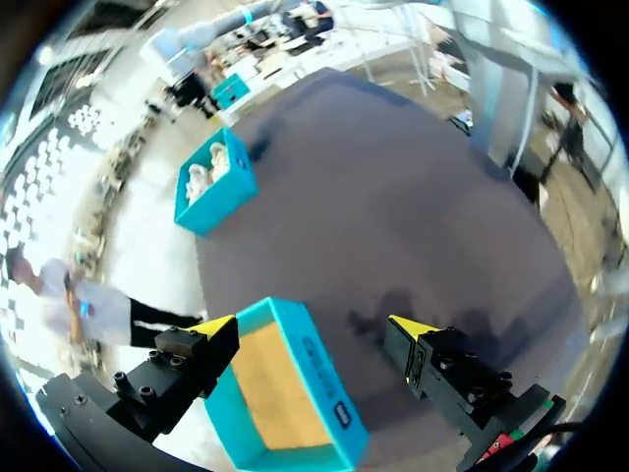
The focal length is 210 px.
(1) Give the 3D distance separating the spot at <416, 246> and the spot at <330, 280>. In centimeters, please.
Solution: 20.9 cm
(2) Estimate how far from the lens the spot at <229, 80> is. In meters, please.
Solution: 1.267 m
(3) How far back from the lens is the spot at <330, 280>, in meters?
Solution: 0.470 m
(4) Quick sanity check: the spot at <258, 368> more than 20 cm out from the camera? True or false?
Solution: true
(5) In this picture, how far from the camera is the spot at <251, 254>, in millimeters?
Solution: 592 mm
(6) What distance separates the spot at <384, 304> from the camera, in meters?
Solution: 0.403 m
